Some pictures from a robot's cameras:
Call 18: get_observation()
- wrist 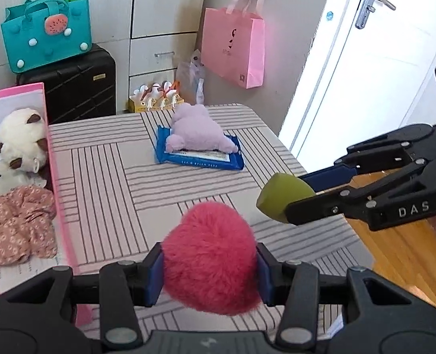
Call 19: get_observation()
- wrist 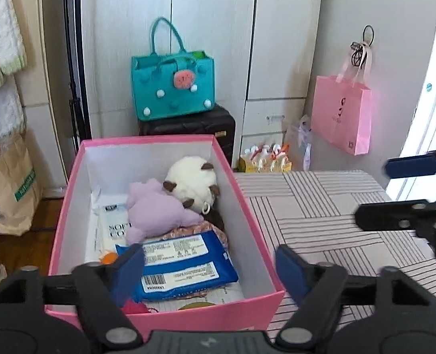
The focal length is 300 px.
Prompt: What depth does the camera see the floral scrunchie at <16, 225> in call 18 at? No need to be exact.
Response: Roughly 0.26 m.

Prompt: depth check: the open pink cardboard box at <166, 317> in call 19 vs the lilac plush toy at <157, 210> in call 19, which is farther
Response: The lilac plush toy, it's more distant.

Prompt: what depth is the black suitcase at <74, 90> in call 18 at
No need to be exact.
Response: 0.90 m from the camera.

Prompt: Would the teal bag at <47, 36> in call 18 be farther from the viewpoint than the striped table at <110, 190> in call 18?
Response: yes

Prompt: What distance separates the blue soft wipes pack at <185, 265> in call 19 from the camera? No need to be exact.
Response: Around 0.34 m.

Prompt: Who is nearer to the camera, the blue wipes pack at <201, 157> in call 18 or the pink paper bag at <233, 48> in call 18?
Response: The blue wipes pack, by the look of it.

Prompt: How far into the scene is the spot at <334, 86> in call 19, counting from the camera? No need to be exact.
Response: It's roughly 1.11 m from the lens.

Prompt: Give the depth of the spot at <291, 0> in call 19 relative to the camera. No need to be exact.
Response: The camera is 1.11 m from the spot at <291, 0> in call 19.

